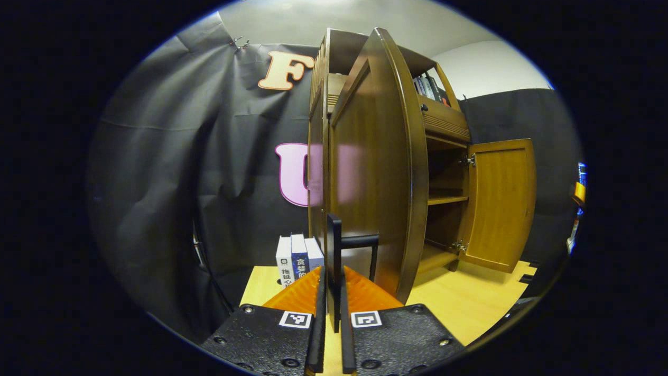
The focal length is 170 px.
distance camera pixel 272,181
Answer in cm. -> It's 65.7 cm away.
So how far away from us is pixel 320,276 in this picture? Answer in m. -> About 0.112 m.
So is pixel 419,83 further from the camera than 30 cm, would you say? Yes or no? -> Yes
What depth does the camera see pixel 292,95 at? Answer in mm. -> 655 mm from the camera.
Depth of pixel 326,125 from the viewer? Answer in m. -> 0.334 m, roughly.
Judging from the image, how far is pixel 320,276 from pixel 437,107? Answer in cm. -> It comes to 60.1 cm.
